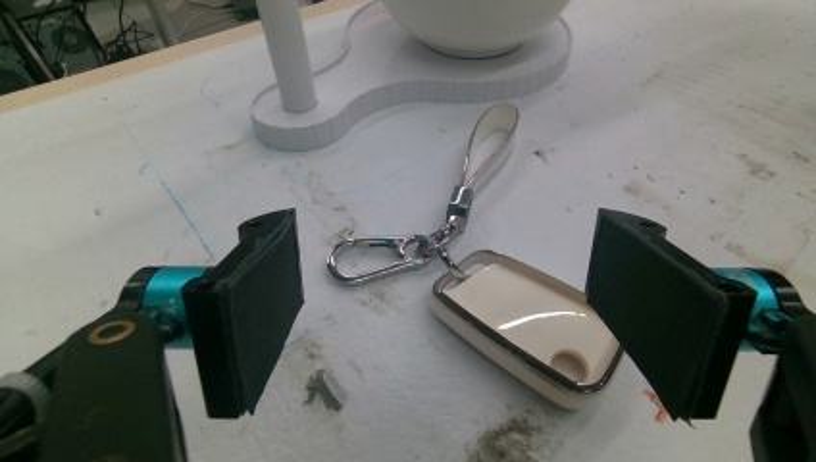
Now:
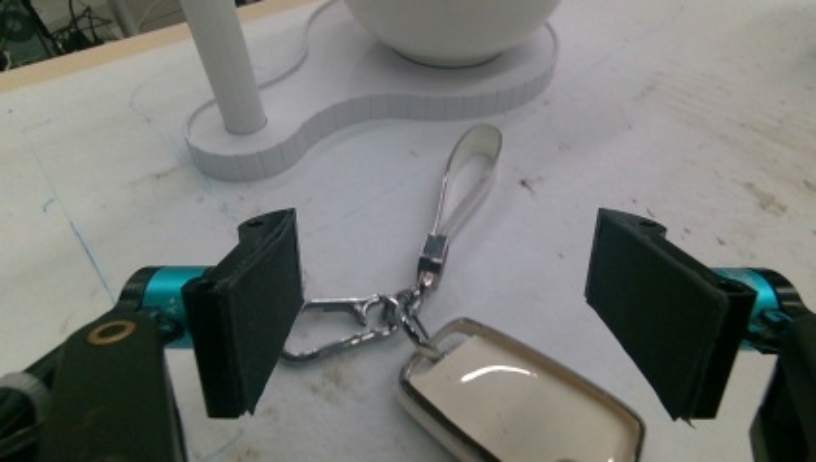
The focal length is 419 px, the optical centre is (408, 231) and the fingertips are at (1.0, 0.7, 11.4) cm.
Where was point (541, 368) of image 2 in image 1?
[546, 286]
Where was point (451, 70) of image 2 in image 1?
[475, 60]
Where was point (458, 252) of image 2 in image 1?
[481, 204]
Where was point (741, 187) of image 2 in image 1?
[735, 157]
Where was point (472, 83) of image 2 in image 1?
[493, 71]
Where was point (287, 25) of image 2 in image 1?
[332, 25]
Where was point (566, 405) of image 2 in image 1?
[567, 312]
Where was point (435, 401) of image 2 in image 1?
[464, 305]
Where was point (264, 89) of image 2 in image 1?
[315, 76]
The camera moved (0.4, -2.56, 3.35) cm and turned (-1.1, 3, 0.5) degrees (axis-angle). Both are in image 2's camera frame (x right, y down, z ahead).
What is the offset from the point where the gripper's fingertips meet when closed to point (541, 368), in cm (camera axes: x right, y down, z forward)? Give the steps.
Match in image 1: (546, 286)
Lens distortion: small
Without the rotation = (546, 286) rotated by (1.1, -3, -0.5) degrees = (522, 276)
Parallax in y = 276 - 368 = -92 px
Pixels from centre = 276 - 231 = 45 px
Depth = (focal length * move down - pixels from centre * move ahead) / parallax = (419 * (-2.56) - 45 * 3.35) / (-92) = (-1072.64 - 150.75) / (-92) = -1223.39 / (-92) = 13.3 cm
Right of the camera = (x - centre x) * depth / focal length = (541 - 408) * 13.3 / 419 = 4.2 cm
Down from the camera = (y - centre y) * depth / focal length = (368 - 231) * 13.3 / 419 = 4.3 cm
From the fingertips = (right, down, depth) - fingertips = (4.2, 4.3, 13.3) - (1.0, 0.7, 11.4) = (3.2, 3.6, 1.9) cm
Between the fingers? no
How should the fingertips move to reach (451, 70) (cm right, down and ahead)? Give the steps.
Match in image 1: (475, 60)
Lens distortion: small
Without the rotation = (475, 60) rotated by (1.1, -3, -0.5) degrees = (452, 51)
Parallax in y = 51 - 70 = -19 px
Pixels from centre = 51 - 231 = -180 px
Depth = (focal length * move down - pixels from centre * move ahead) / parallax = (419 * (-2.56) - (-180) * 3.35) / (-19) = (-1072.64 - (-603)) / (-19) = -469.64 / (-19) = 24.7 cm
Right of the camera = (x - centre x) * depth / focal length = (451 - 408) * 24.7 / 419 = 2.5 cm
Down from the camera = (y - centre y) * depth / focal length = (70 - 231) * 24.7 / 419 = -9.5 cm
From the fingertips = (right, down, depth) - fingertips = (2.5, -9.5, 24.7) - (1.0, 0.7, 11.4) = (1.5, -10.2, 13.3) cm
Between the fingers? no
